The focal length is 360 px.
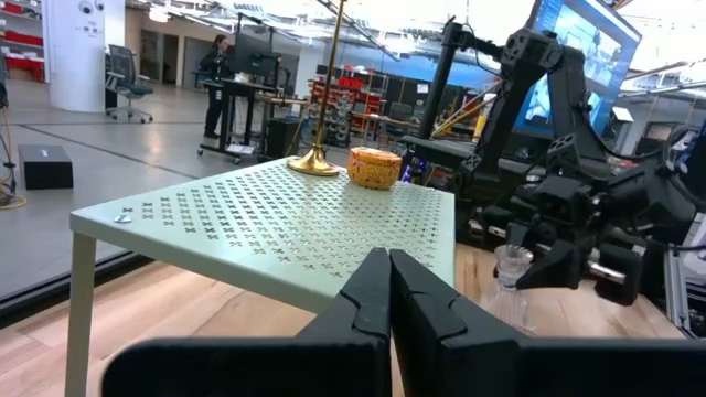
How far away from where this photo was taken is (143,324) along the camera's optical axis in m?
0.38

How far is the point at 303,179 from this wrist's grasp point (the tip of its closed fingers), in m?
0.28

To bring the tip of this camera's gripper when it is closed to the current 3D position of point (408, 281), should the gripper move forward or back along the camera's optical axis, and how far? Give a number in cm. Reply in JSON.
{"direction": "back", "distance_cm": 2.7}

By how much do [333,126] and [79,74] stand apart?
3018 mm

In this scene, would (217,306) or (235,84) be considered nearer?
(217,306)

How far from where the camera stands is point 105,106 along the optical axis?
433.7 centimetres

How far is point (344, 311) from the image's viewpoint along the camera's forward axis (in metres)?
0.07

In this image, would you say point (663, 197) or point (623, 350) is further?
point (663, 197)

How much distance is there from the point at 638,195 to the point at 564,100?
0.584 ft

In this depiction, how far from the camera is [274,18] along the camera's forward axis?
4160mm

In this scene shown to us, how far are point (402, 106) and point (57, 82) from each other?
12.963 ft

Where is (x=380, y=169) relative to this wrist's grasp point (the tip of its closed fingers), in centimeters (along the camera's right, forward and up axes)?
(1.7, 30.1, 5.8)

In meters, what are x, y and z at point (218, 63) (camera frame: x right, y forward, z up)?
(-1.404, 3.638, 1.429)

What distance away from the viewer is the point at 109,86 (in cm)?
421.3

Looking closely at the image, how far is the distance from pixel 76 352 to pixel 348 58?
4.29 m

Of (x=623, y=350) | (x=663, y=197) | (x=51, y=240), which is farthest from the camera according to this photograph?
(x=51, y=240)

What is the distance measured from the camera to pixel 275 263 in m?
0.20

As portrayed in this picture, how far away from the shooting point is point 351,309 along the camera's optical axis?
0.224 ft

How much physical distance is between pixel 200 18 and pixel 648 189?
16.562ft

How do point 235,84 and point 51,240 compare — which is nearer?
point 51,240

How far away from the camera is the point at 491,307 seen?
0.43 m

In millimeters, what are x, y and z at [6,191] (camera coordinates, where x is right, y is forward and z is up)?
(-2332, 2358, 77)

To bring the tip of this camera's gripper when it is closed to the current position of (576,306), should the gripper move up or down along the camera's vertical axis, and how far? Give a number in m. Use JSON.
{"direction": "down", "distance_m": 0.158}

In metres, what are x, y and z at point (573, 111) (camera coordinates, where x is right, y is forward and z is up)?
(0.294, 0.479, 0.123)

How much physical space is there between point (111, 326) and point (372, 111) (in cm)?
393.3

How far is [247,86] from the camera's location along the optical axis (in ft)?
11.48

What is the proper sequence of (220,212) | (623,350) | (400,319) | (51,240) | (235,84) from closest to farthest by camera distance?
(623,350)
(400,319)
(220,212)
(51,240)
(235,84)
